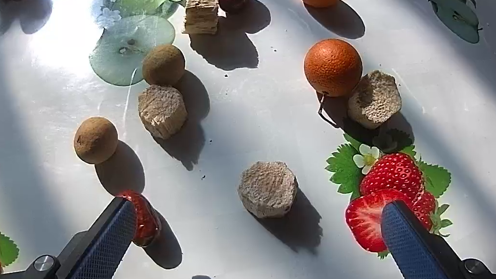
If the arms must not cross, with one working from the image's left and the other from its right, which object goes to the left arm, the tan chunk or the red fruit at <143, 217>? the red fruit
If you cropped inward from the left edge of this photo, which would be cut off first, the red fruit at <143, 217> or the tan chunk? the red fruit
